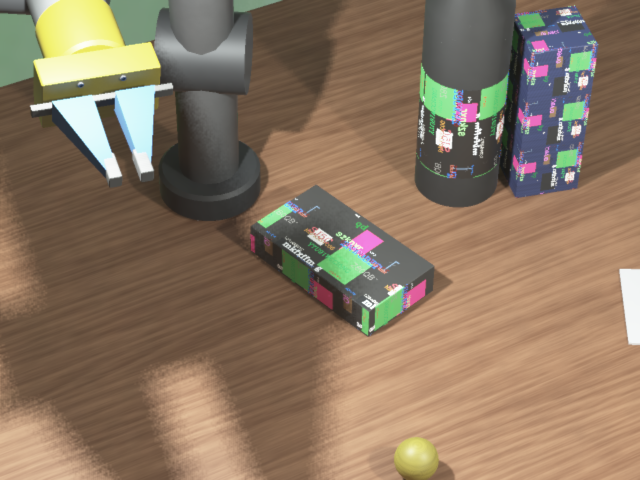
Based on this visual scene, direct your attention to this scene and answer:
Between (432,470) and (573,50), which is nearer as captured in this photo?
(432,470)

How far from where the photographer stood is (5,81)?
345.0cm

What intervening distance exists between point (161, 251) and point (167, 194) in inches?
2.62

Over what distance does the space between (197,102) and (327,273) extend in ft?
0.70

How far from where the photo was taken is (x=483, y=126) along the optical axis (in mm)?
1782

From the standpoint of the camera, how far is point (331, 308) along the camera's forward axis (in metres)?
1.74

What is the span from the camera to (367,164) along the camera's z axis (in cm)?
190.0

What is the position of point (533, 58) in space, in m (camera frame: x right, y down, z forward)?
(0.209, -0.178, 1.736)

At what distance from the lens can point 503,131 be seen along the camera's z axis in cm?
186.7

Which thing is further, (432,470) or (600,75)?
(600,75)

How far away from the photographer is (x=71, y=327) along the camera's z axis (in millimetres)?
1719

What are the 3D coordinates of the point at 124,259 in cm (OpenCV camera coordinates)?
(-19.7, 2.0, 178.9)

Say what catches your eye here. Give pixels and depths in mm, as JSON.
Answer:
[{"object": "ball", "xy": [416, 459], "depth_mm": 1557}]

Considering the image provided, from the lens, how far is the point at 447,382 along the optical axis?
167.2 centimetres

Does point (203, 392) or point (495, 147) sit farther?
point (495, 147)

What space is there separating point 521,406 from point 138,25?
6.889 ft

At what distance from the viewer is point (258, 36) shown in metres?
2.06

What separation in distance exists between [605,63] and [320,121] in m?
0.34
